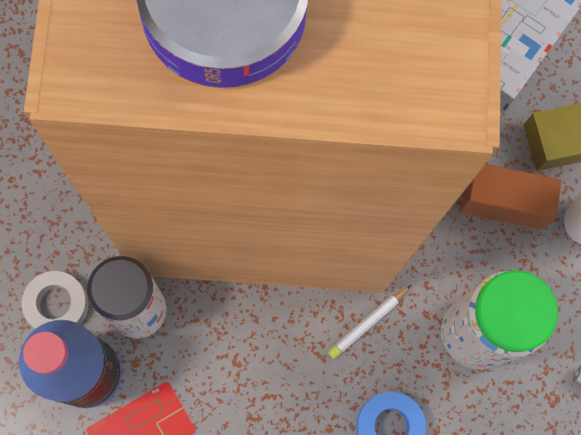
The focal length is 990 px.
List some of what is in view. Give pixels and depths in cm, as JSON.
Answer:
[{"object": "can", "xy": [126, 297], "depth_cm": 79.6}, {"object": "pencil", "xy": [367, 324], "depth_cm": 92.3}]

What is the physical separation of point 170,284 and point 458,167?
0.461 m

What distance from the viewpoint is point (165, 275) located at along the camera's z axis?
927 millimetres

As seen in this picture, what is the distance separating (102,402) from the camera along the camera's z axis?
0.895 m

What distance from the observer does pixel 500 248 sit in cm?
95.4

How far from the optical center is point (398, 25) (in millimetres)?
518

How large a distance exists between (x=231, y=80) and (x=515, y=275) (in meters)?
0.384

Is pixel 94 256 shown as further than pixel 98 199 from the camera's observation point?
Yes

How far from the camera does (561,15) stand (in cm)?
97.2

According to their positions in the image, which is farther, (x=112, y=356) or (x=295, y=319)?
(x=295, y=319)

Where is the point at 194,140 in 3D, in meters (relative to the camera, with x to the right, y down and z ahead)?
(-0.050, -0.040, 0.515)

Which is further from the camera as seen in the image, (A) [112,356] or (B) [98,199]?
(A) [112,356]

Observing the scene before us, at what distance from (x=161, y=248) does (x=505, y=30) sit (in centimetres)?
41.2

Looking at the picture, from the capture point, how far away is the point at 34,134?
37.97 inches

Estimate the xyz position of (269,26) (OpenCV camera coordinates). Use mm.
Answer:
(-10, -93, 478)

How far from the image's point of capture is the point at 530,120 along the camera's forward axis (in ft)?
3.154

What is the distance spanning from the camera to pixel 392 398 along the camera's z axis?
2.947 feet

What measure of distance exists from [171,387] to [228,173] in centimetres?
39.3
